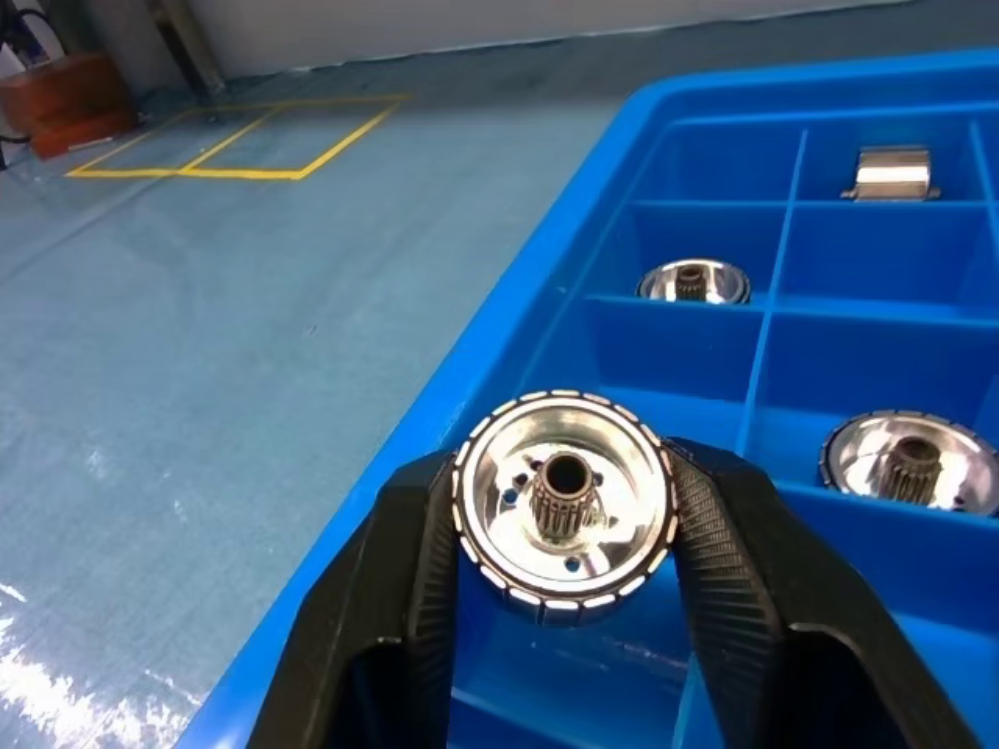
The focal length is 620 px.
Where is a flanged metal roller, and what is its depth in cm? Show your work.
Position in the image: (564, 490)
Opposite edges: (483, 420), (644, 581)
Size in the image = sqrt((644 - 483)**2 + (581 - 420)**2) = 228 px
Real size ~ 3.5 cm
Distance = focal length * real size / size in the image = 620 * 3.5 / 228 = 9.5 cm
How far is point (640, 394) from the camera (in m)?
0.197
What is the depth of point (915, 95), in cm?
19.4
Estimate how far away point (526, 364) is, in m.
0.156
